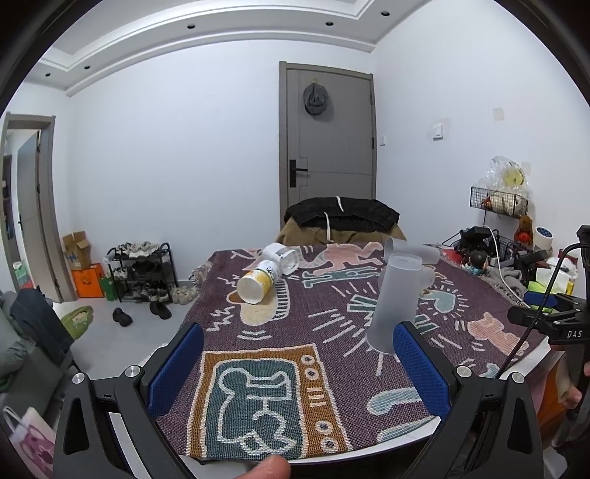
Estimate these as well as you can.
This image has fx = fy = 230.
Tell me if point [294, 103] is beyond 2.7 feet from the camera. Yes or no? Yes.
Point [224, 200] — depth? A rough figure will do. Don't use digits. Six feet.
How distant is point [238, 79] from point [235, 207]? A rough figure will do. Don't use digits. Four feet.
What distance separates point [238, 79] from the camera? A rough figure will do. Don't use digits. Five feet.
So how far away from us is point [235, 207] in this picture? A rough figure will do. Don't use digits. Six feet.
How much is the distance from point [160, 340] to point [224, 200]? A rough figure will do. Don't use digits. Four feet.
